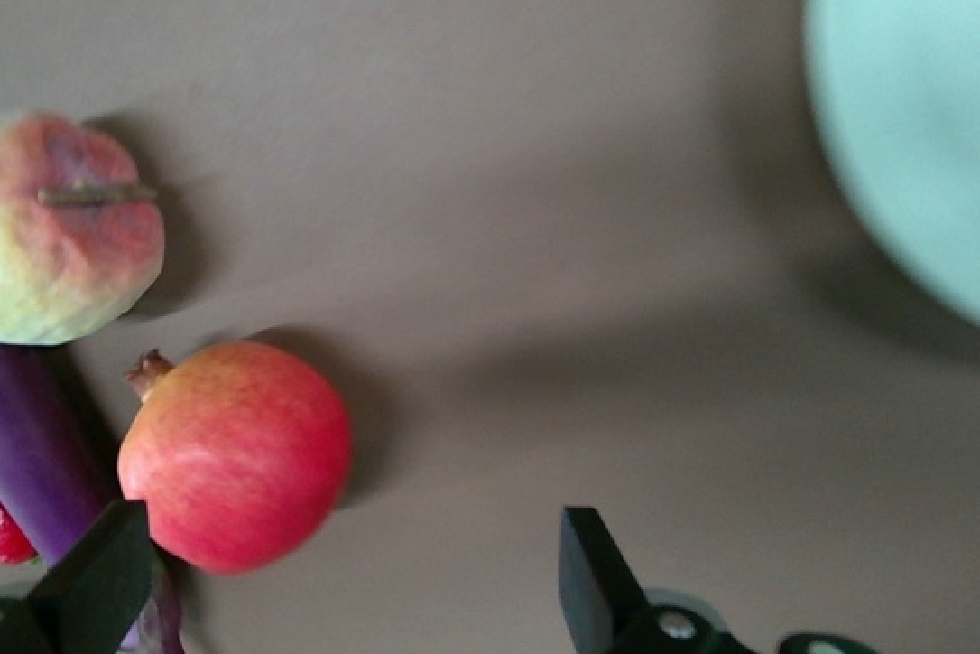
To guide a person at the camera from the peach to the pomegranate, do I say go right or left?
=> right
Is it untrue that the pomegranate is not left of the peach?
=> no
If a loop walks image rows from top to bottom, which of the peach or the pomegranate does it hit first?
=> the peach
Sliding a ruler held flat across the picture from its top edge downward, which of the peach or the pomegranate does the ruler reach first?
=> the peach
